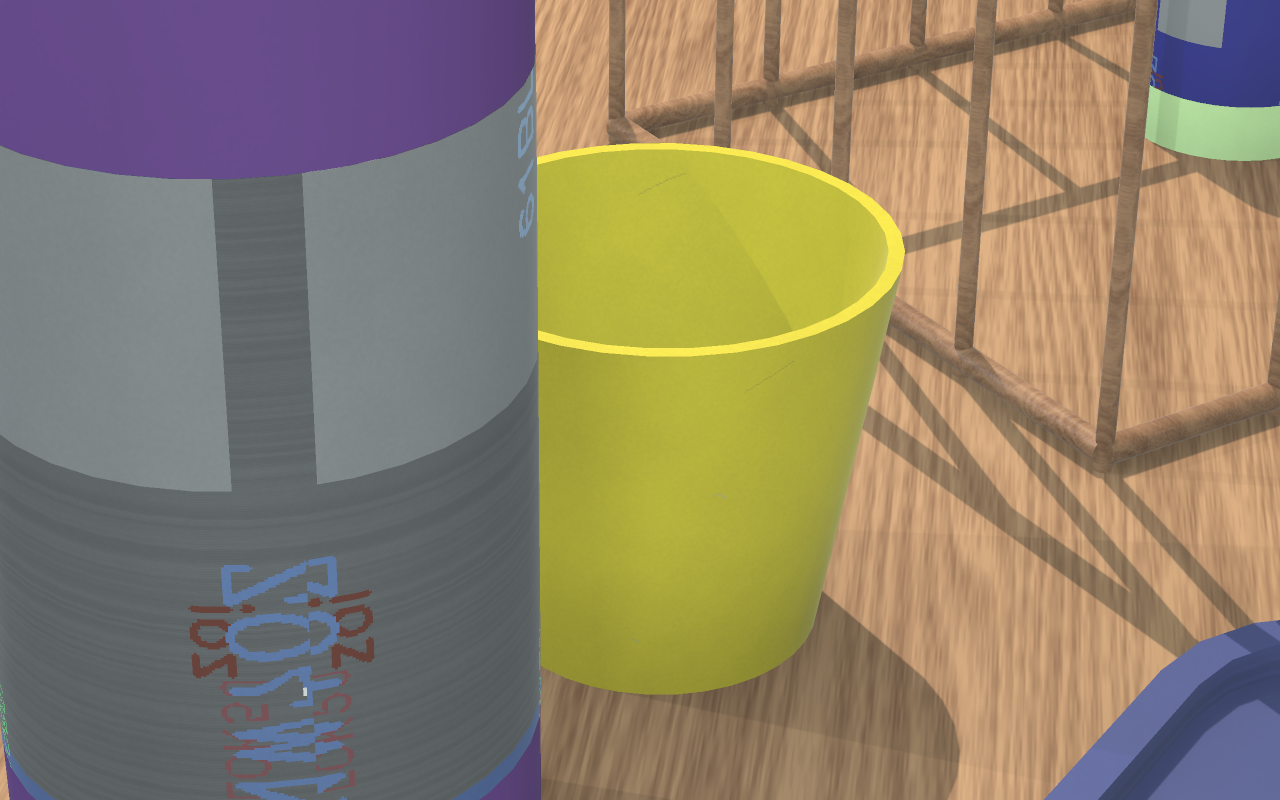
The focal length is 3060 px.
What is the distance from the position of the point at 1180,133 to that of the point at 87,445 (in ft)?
1.403

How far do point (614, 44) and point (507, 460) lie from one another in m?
0.340

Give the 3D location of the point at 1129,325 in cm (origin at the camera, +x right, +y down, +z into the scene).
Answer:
(11.4, -1.7, 71.1)

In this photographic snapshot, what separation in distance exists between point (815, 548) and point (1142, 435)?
110 millimetres

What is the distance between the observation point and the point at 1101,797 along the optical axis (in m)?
0.534

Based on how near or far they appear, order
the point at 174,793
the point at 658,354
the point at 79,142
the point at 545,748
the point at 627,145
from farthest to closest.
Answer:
1. the point at 627,145
2. the point at 545,748
3. the point at 658,354
4. the point at 174,793
5. the point at 79,142

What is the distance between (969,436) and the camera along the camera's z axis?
0.665 metres

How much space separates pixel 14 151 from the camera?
16.44 inches

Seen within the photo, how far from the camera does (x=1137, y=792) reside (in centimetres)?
54.7

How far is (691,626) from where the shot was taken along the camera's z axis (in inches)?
22.34

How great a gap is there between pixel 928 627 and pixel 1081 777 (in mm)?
68

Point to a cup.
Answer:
[699, 439]

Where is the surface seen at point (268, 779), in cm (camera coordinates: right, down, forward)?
(-5.6, 5.7, 45.8)

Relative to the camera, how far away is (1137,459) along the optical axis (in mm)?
657

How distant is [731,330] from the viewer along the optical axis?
612 millimetres

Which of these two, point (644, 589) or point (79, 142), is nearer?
point (79, 142)

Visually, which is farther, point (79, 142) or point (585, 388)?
point (585, 388)

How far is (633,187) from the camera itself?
60.5 cm
